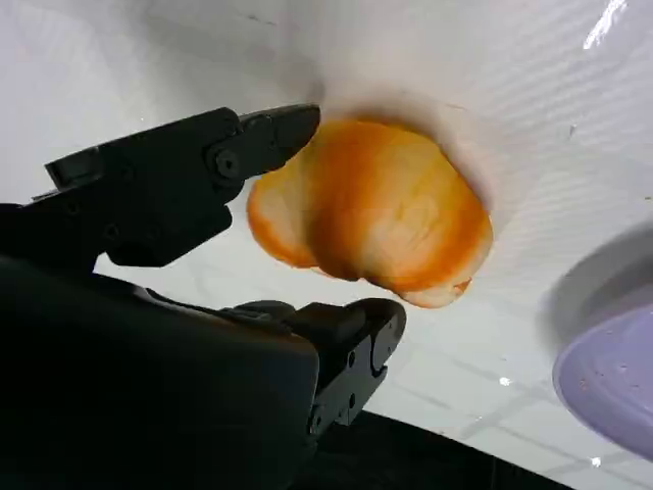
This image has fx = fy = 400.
> From this vantage point, how far off is the spot at 257,95? Give it in inches. No need to be exact. Don't use digits.
Six inches.
> From this vantage point, how far off is the spot at 635,467? Give it in inches. No need to be exact. Don't use digits.
Eleven inches.
> From this vantage point, how far off is the spot at 346,76? Give it in inches. No need to be exact. Don't use digits.
Five inches.
> From this vantage point, how far off is the spot at 502,393? Give it in inches. No need to be exact. Don't use digits.
Eleven inches.
